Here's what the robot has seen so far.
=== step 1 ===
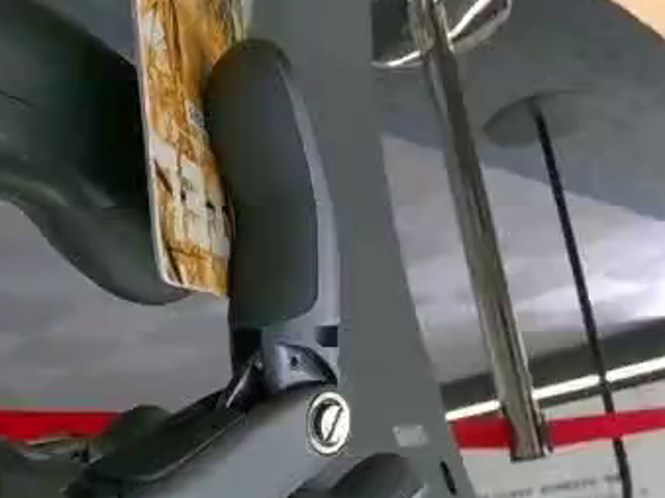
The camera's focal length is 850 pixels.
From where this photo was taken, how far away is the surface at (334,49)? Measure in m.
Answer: 1.4
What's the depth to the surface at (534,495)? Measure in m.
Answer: 5.8
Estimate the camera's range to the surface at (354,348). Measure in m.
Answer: 1.2
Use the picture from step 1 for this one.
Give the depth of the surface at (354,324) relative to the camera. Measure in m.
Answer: 1.2
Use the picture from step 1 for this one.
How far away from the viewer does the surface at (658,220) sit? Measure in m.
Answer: 3.5
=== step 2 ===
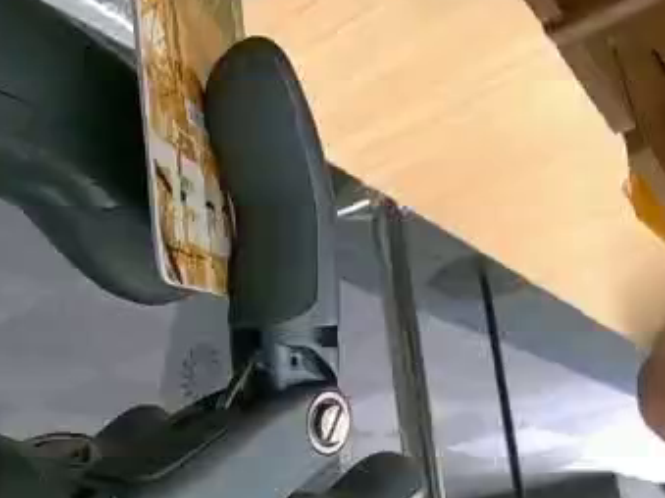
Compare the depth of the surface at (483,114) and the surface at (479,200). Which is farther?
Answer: surface at (479,200)
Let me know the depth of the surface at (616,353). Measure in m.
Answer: 3.2
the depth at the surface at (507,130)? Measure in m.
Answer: 0.4
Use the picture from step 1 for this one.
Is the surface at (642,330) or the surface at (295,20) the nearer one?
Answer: surface at (295,20)
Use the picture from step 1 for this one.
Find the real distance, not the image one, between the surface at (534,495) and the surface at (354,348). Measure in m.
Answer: 5.0
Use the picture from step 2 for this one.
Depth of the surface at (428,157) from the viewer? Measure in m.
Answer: 0.4
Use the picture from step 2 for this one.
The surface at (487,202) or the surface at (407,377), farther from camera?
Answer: surface at (407,377)
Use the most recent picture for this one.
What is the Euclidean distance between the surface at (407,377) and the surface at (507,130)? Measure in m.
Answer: 1.3
